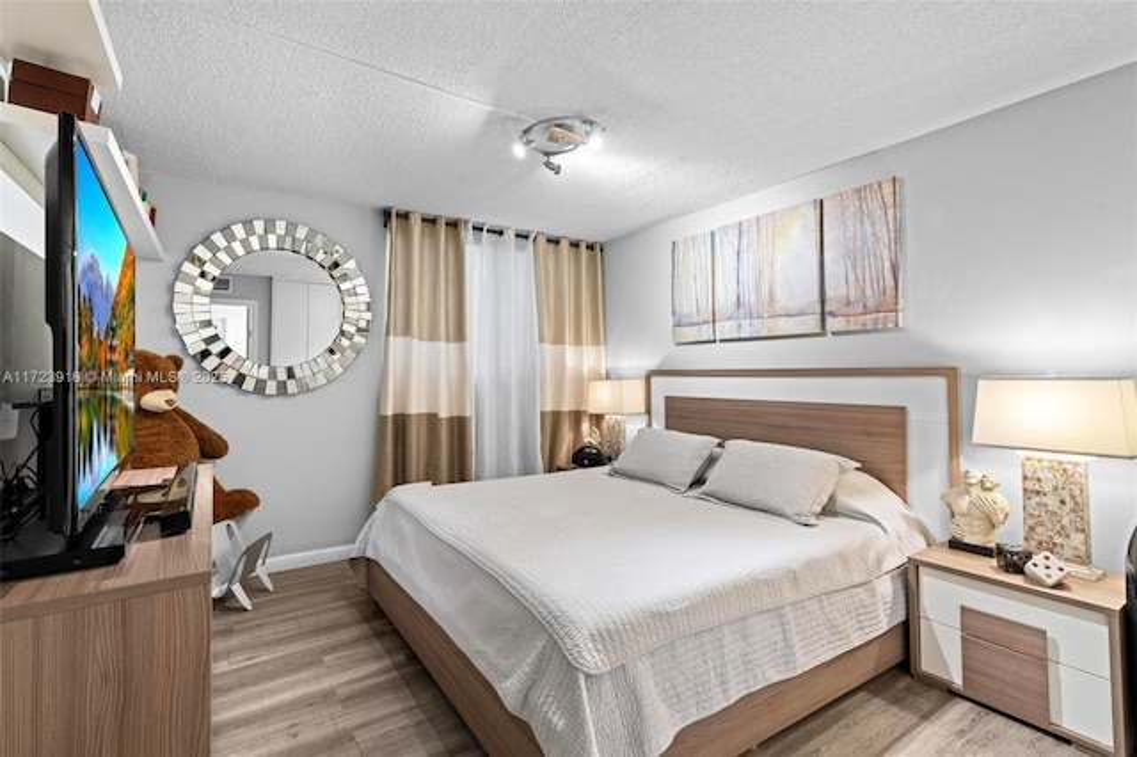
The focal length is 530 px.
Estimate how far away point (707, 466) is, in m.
3.186
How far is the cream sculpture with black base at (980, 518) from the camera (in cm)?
223.0
